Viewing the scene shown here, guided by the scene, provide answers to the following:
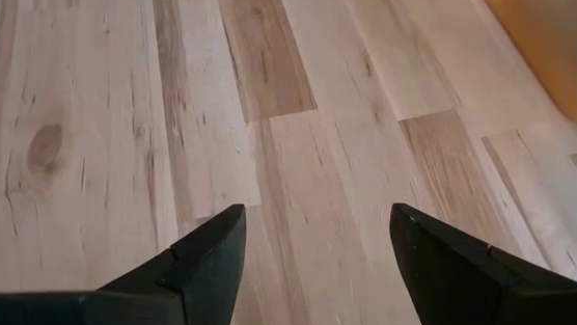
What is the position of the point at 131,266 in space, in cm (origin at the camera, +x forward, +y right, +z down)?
(16.2, -7.6, 5.0)

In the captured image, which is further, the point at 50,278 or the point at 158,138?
the point at 158,138

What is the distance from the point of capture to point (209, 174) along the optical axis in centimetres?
18.2

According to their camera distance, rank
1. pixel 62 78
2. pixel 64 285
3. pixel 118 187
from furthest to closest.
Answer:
pixel 62 78, pixel 118 187, pixel 64 285

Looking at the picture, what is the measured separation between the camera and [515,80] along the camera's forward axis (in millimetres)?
215

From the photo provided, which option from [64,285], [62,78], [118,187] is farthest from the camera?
[62,78]

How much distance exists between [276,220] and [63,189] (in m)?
0.113

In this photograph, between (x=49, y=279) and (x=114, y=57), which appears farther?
(x=114, y=57)

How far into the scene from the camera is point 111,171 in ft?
0.594

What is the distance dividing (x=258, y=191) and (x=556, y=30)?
19.7 centimetres

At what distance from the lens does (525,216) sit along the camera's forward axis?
179 millimetres

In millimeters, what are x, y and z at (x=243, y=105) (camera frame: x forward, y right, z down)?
(201, -27, -34)

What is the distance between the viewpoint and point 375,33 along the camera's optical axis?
0.227 meters

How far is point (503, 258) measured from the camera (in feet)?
0.228

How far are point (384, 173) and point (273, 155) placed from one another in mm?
62

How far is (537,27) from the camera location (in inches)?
8.19

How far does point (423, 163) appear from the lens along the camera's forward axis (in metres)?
0.189

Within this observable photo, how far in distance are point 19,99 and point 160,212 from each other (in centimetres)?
11.4

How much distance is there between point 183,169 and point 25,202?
0.265 feet

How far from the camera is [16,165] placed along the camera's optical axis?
180 mm

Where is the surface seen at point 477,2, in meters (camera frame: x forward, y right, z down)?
(0.243, 0.139, -0.117)

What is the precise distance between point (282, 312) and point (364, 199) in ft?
0.228

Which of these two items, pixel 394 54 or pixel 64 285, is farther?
pixel 394 54
